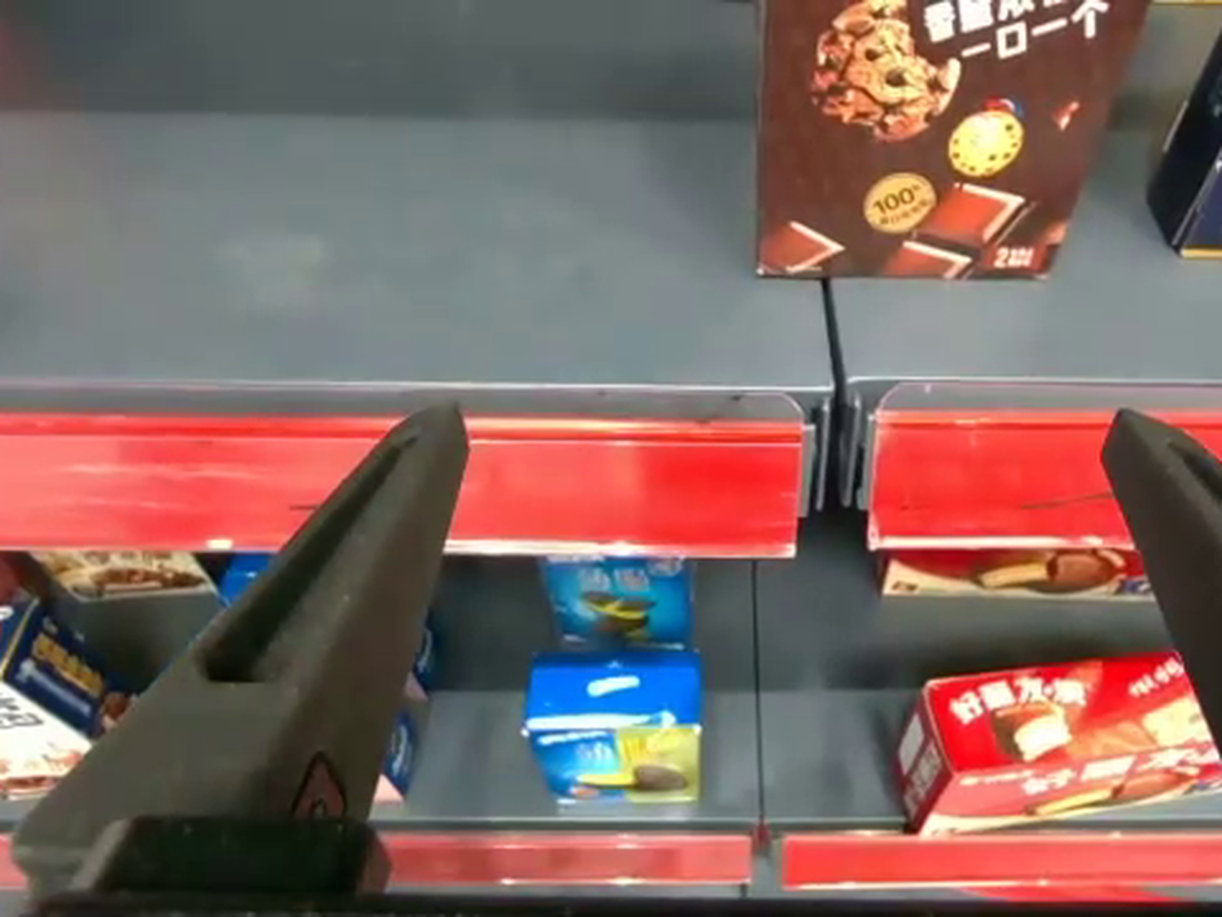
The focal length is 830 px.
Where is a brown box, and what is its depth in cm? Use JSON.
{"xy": [935, 98], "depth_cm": 21.1}
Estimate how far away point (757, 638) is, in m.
0.63
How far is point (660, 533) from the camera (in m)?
0.24
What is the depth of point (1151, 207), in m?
0.28
